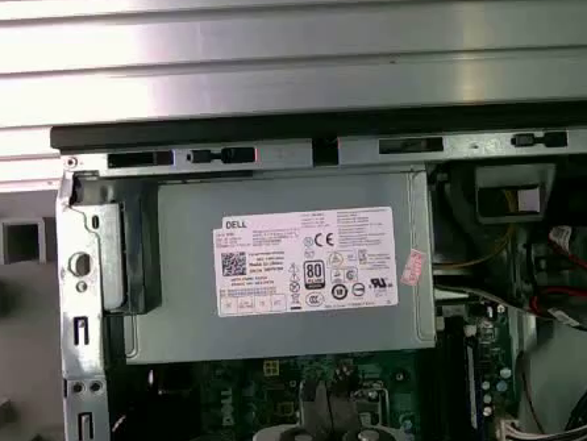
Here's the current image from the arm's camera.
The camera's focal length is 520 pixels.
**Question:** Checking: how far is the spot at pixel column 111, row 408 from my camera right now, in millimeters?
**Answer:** 215 mm

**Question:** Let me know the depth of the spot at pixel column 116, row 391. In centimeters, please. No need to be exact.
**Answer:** 22 cm

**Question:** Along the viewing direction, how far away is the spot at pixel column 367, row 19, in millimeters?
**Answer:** 380 mm

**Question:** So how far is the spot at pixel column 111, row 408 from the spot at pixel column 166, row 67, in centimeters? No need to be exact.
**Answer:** 25 cm

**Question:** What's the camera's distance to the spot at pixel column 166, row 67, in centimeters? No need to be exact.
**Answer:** 38 cm

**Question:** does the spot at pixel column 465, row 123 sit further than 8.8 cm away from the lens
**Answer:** yes

